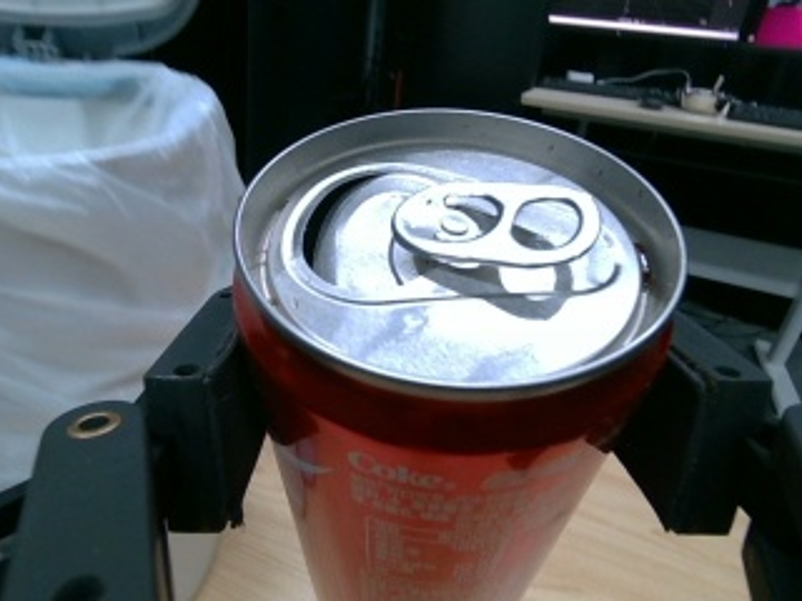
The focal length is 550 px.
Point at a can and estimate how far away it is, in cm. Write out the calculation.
Pixel: (462, 249)
Opposite edges: (251, 355), (662, 355)
Size in pixels = 662 - 251 = 411 px
True size ≈ 5.5 cm
Depth = focal length × true size / size in pixels = 550 × 5.5 / 411 = 7.4 cm
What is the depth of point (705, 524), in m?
0.077
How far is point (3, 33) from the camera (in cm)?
28.6
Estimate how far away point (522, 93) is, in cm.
141.6
